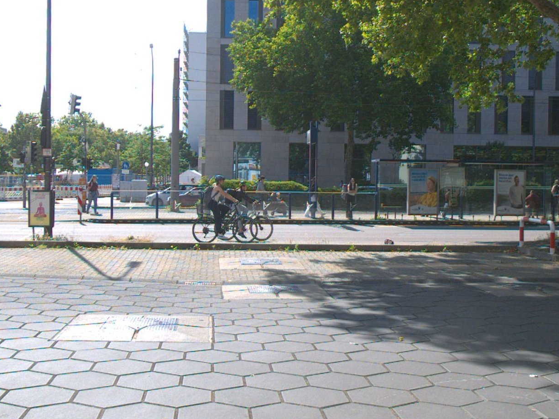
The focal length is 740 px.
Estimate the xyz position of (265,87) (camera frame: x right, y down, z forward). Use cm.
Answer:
(-100, -815, 5150)

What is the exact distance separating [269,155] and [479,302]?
5690cm

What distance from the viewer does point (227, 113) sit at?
66350 millimetres

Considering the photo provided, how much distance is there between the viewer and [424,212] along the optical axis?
30.9 m

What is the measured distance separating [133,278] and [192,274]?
111cm

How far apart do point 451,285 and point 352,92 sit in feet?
145

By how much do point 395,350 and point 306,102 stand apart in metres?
50.0

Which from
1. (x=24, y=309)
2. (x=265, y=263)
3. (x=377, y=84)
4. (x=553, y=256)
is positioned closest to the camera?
(x=24, y=309)

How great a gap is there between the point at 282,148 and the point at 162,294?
5643cm

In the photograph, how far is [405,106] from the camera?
2021 inches

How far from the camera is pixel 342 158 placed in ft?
220

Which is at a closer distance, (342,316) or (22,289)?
(342,316)

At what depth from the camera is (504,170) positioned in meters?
31.3

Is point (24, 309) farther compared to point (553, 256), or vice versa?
point (553, 256)

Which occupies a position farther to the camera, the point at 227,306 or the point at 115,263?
the point at 115,263

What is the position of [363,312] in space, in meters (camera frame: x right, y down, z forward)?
(1.05, 1.23, 9.33)

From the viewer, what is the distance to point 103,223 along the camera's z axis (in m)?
28.8

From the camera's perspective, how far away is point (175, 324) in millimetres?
7827

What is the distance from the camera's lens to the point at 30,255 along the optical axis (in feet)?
47.1

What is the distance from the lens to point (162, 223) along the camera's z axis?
2899cm

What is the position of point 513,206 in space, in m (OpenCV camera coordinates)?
(9.86, -0.12, 31.34)

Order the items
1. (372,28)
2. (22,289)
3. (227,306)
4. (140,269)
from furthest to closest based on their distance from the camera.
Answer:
(372,28)
(140,269)
(22,289)
(227,306)

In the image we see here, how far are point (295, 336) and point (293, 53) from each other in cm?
4250
